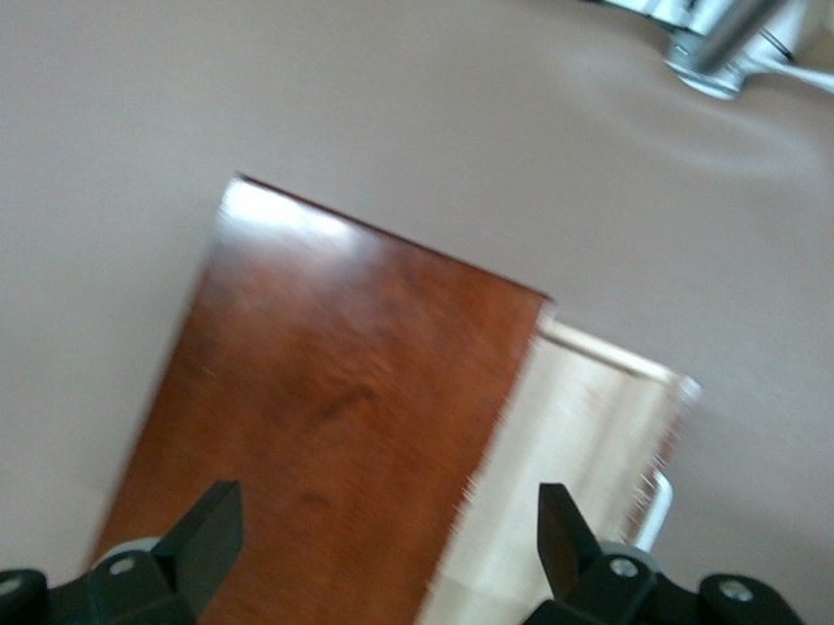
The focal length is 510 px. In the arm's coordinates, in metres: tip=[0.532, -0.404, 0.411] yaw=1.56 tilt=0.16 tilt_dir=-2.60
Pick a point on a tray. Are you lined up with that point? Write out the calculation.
Tray: at (572, 444)
Where the gripper would land: (431, 416)
Gap right in the picture: about 0.121 m
Gap up in the picture: about -0.044 m
Picture right, in the arm's axes = (cos(yaw), sin(yaw)) = (cos(1.56), sin(1.56)) = (0.011, 1.000)
Picture up, in the arm's axes = (-sin(yaw), cos(yaw)) = (-1.000, 0.011)
Move = gap right * picture right + gap up * picture up = 0.121 * (0.011, 1.000) + (-0.044) * (-1.000, 0.011) = (0.045, 0.121) m
Goal = tip + move = (0.532, -0.404) + (0.045, 0.121) = (0.577, -0.283) m
Length of the move = sqrt(0.045^2 + 0.121^2) = 0.129 m
Lined up (within 0.02 m)? 0.129 >= 0.02, so no
